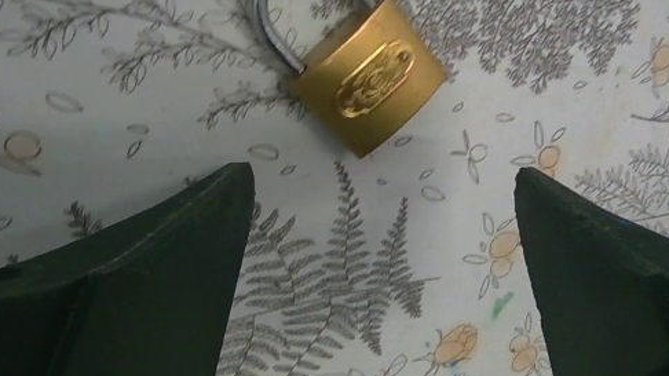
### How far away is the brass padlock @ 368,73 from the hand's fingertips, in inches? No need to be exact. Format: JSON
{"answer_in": 1}

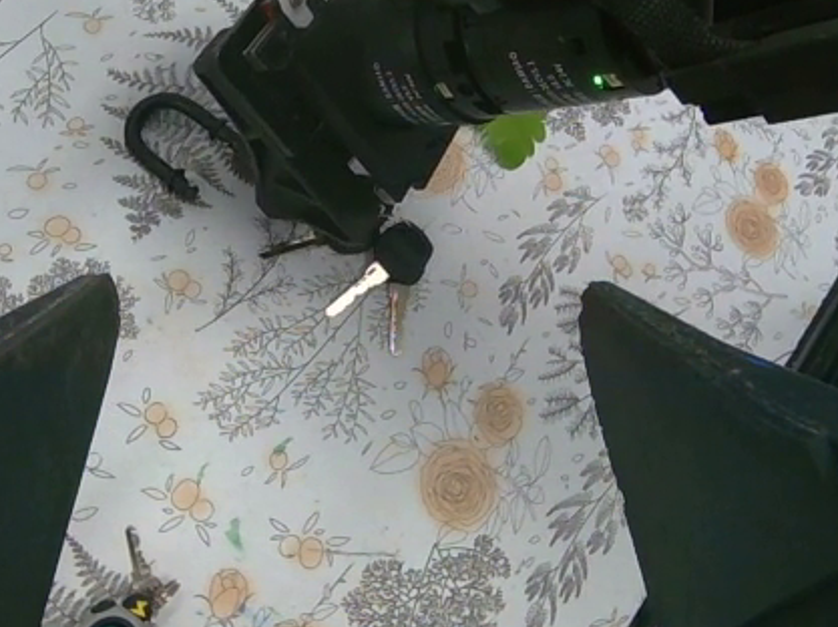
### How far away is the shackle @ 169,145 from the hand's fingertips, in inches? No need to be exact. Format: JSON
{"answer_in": 10}

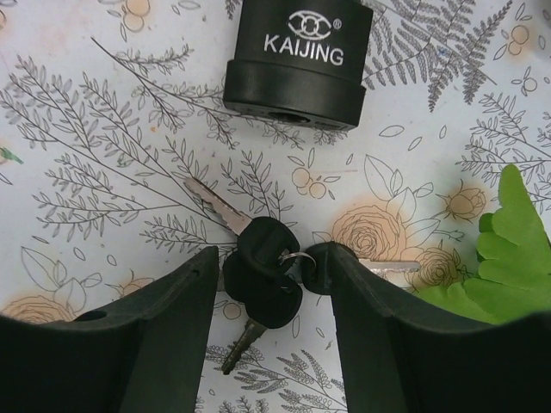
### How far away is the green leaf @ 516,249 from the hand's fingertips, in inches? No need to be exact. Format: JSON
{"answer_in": 4}

